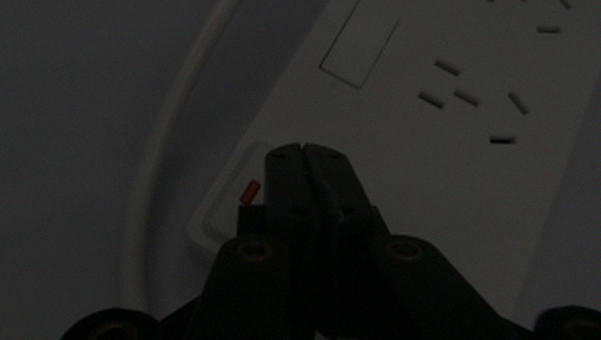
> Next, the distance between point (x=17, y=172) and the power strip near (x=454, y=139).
approximately 13.4 centimeters
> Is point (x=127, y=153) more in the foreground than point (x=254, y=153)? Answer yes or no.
no
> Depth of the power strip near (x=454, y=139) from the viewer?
approximately 13.2 centimeters
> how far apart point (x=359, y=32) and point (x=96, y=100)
approximately 8.9 centimeters
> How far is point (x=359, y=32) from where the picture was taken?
approximately 13.9 centimeters
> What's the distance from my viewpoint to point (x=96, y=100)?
approximately 14.7 centimeters
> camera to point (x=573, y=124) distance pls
approximately 13.9 centimeters
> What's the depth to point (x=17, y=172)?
approximately 13.5 centimeters
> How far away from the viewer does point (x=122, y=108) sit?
approximately 14.7 centimeters
